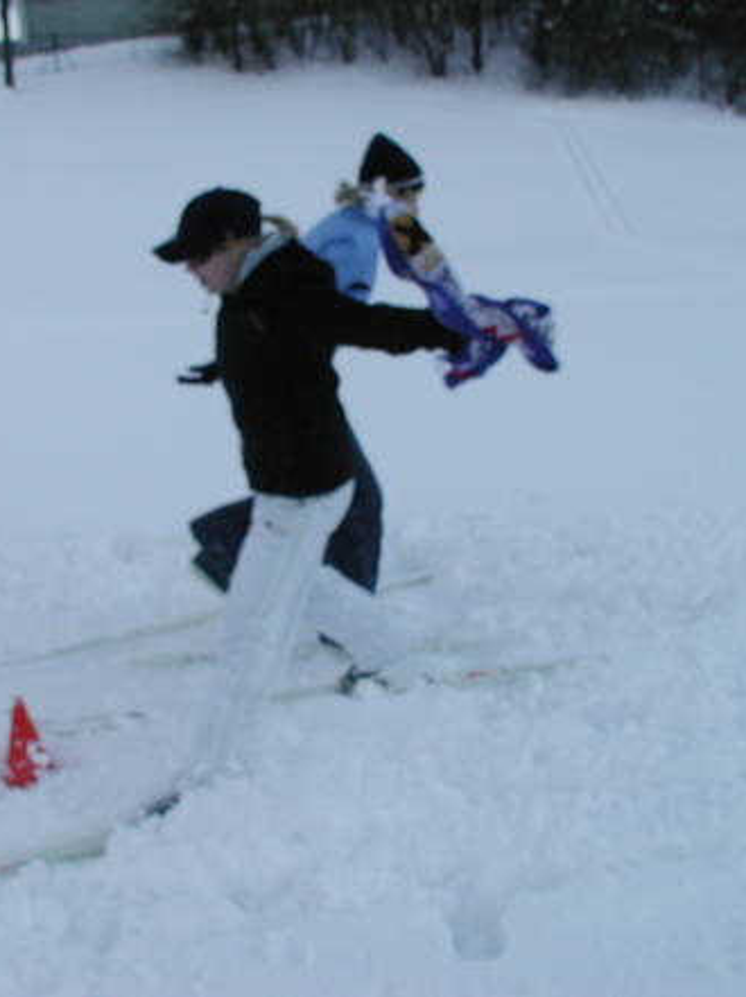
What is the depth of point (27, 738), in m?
3.187
